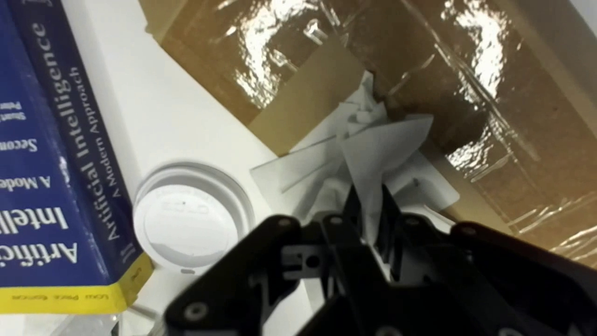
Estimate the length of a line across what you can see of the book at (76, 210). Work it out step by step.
Physical size ≈ 18.2 cm
Edge pixels: (76, 45), (76, 313)
Size in pixels = 313 − 45 = 268 px
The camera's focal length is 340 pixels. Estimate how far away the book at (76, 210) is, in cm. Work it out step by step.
Depth = focal length × physical size / size in pixels = 340 × 18.2 / 268 = 23.1 cm
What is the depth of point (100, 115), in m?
0.229
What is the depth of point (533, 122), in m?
0.151
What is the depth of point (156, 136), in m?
0.231
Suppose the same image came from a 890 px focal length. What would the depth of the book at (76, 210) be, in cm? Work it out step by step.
Depth = focal length × physical size / size in pixels = 890 × 18.2 / 268 = 60.4 cm
